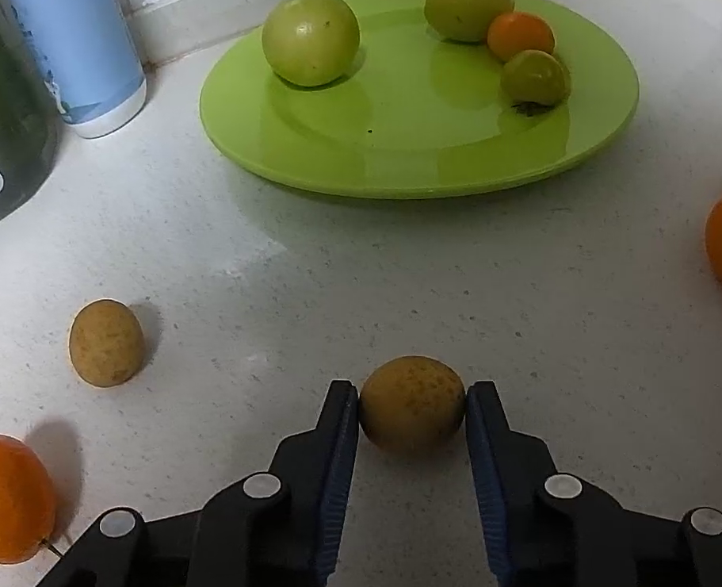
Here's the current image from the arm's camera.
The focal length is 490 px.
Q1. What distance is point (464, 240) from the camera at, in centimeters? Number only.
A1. 17.1

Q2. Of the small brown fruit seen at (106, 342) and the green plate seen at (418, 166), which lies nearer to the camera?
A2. small brown fruit

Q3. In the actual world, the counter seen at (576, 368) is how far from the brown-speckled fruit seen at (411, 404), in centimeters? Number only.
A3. 5.9

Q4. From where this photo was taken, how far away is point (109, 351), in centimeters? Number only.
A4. 14.1

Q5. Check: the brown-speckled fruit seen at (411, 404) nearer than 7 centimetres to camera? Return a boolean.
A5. False

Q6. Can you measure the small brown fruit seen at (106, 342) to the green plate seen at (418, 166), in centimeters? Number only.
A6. 12.6

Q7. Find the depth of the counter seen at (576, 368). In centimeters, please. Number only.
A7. 13.6

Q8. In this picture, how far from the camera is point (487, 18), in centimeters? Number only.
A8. 22.5

